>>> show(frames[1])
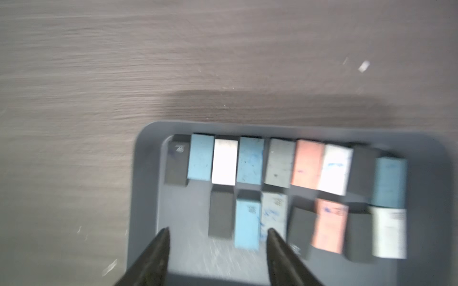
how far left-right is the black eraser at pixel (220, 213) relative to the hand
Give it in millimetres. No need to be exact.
For the black eraser at pixel (220, 213): 3mm to the left.
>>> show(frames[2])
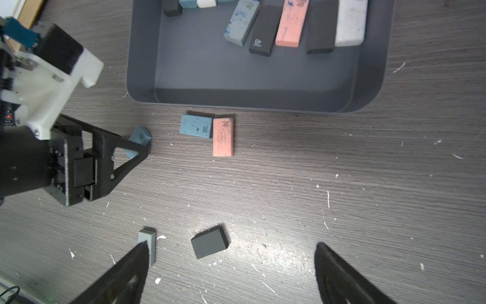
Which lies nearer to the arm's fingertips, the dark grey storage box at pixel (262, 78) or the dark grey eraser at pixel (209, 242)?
Go with the dark grey eraser.
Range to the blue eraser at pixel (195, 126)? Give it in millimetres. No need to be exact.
Somewhere near 217mm.
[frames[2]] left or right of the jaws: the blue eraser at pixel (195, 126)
I'd say left.
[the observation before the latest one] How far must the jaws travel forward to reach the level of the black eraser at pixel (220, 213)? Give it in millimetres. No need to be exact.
The black eraser at pixel (220, 213): 59mm.
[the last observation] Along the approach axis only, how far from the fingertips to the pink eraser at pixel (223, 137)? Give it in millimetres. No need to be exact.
Estimated 130mm.
